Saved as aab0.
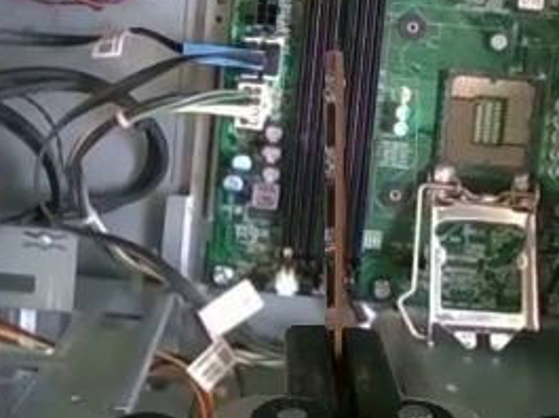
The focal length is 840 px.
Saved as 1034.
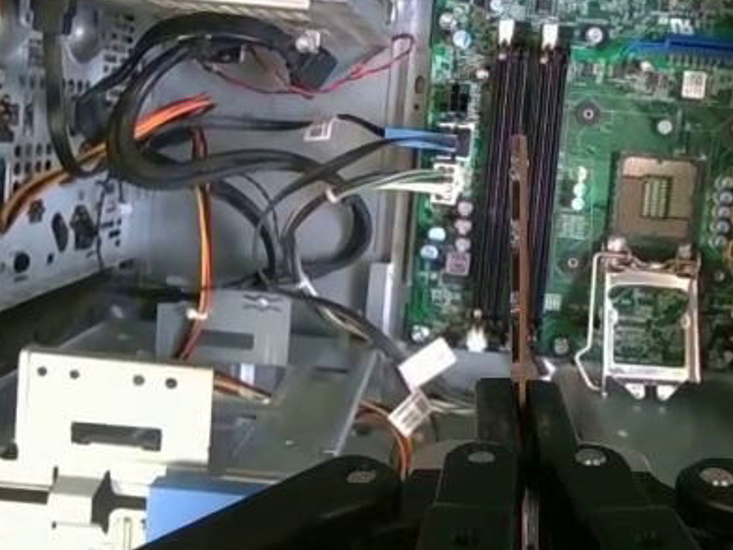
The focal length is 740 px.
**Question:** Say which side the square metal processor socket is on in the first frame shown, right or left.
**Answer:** right

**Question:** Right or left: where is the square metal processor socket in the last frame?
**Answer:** right

